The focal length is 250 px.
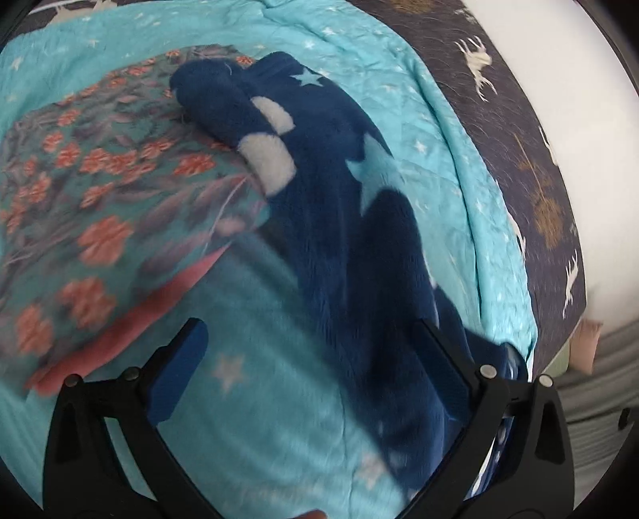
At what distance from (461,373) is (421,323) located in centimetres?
3.5

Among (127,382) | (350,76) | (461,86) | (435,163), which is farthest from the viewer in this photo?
(461,86)

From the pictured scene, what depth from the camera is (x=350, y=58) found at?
13.90 inches

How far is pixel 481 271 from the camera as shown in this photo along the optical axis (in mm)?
399

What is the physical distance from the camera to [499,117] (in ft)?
1.629

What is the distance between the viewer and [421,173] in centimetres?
36.8

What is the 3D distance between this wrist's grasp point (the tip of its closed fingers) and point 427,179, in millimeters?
352

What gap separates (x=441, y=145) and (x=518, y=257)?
0.362 m

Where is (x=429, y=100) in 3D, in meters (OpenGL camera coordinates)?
(0.262, 0.336, -0.423)

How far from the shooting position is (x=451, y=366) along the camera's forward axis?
0.070 metres

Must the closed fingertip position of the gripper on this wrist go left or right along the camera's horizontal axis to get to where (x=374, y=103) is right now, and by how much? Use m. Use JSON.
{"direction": "right", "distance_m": 0.107}

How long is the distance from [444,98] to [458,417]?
2.011 feet

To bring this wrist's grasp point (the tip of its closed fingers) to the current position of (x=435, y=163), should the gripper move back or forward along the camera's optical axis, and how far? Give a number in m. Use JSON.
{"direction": "forward", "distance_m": 0.264}

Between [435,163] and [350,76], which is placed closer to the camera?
[350,76]

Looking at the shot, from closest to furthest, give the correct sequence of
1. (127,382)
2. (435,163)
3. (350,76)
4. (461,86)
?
(127,382)
(350,76)
(435,163)
(461,86)

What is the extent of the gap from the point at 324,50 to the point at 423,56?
14.73 inches

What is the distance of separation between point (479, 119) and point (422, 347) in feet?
2.328

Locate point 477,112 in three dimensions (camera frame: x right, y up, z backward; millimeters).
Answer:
(472, 395, -490)

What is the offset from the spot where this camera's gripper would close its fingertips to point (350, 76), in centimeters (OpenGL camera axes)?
(6.7, 33.2, -20.5)

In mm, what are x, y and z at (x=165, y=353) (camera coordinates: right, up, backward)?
(-50, -35, -70)

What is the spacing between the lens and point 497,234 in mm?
435

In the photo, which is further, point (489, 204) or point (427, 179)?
point (489, 204)

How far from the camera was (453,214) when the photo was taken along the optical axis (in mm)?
392

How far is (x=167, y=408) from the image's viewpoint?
0.061 meters

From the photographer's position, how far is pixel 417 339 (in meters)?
0.101

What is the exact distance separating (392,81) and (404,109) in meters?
0.076

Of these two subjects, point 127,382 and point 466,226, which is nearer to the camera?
point 127,382
